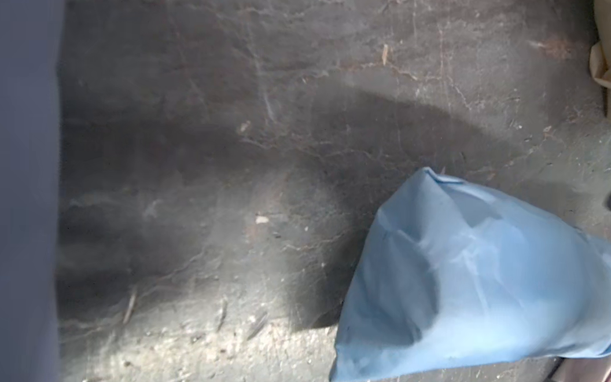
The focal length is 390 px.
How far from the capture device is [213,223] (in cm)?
12.2

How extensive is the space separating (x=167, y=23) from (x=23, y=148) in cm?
4.2

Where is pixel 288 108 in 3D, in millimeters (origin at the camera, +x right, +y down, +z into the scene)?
(-4, -24, 127)

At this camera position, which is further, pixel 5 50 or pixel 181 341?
pixel 181 341

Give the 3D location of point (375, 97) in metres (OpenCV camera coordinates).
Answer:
(0.026, -0.031, 0.139)

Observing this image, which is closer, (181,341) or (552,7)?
(181,341)

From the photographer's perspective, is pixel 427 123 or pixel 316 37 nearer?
pixel 316 37

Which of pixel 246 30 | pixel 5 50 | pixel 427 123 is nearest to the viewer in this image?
pixel 5 50

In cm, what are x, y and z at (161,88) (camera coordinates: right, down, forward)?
(-3.5, -2.4, 11.1)

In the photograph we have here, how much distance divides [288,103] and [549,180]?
15.4 centimetres

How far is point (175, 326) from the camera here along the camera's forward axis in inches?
4.81

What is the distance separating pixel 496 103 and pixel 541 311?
9.1 cm

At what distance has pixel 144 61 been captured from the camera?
109 millimetres

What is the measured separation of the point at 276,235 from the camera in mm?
131

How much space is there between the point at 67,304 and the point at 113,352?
1.7cm

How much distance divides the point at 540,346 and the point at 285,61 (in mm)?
121

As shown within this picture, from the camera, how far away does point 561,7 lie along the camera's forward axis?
169mm

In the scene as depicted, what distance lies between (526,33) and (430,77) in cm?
6.0

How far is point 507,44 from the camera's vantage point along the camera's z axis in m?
0.16

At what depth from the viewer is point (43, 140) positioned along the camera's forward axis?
0.10m

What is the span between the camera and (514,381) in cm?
21.7

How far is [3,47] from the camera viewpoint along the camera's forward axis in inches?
3.80

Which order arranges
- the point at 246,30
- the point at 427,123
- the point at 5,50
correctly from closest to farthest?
the point at 5,50 → the point at 246,30 → the point at 427,123
